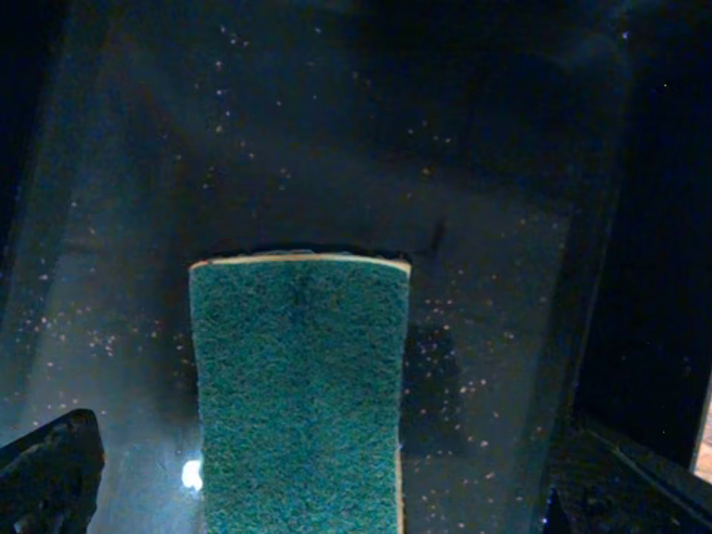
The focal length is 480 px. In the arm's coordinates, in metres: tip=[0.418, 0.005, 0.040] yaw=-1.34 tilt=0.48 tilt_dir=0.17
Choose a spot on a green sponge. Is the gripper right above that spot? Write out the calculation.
Green sponge: pixel (298, 390)
Where the gripper would land: (318, 397)
Offset right in the image ≈ -0.005 m
Offset up in the image ≈ 0.002 m
Image right, in the arm's axes = (cos(yaw), sin(yaw)) = (cos(-1.34), sin(-1.34)) = (0.229, -0.973)
Image up, in the arm's axes = (-sin(yaw), cos(yaw)) = (0.973, 0.229)
Move = offset right × image right + offset up × image up = -0.005 × (0.229, -0.973) + 0.002 × (0.973, 0.229) = (0.001, 0.005) m
Target = tip + move = (0.418, 0.005) + (0.001, 0.005) = (0.419, 0.010) m
Distance to move = √(0.001² + 0.005²) = 0.005 m
Lined up (within 0.02 m)? 0.005 < 0.02, so yes
